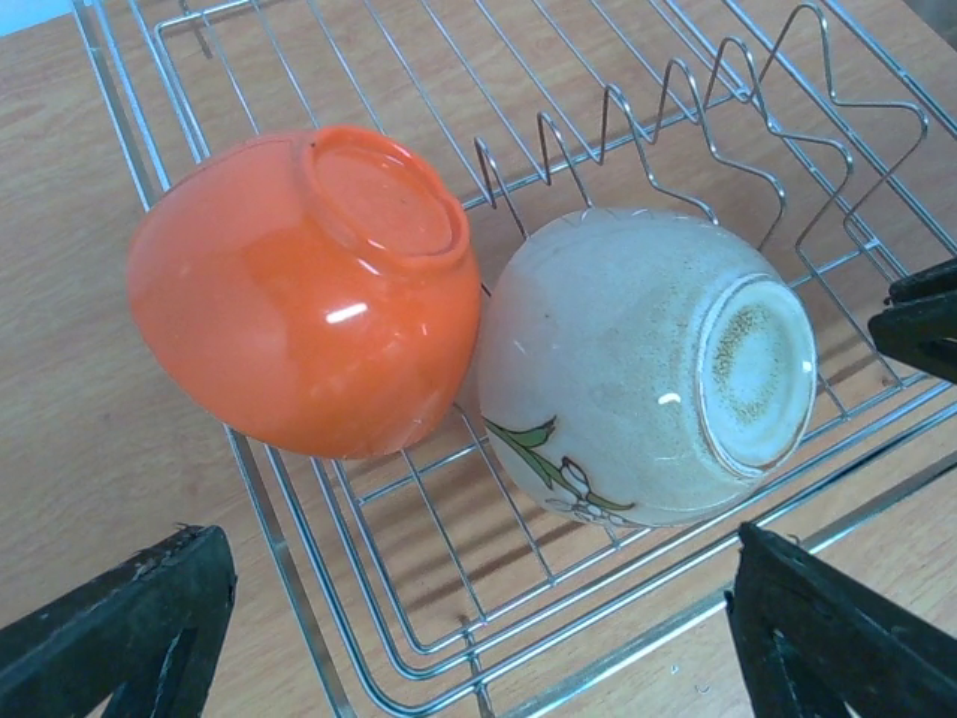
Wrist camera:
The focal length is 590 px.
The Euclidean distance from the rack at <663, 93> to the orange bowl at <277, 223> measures 278 millimeters.
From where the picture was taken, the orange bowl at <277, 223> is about 160 millimeters away.
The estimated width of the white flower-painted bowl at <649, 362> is 104 millimeters.
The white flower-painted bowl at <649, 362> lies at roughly 155 millimeters from the camera.
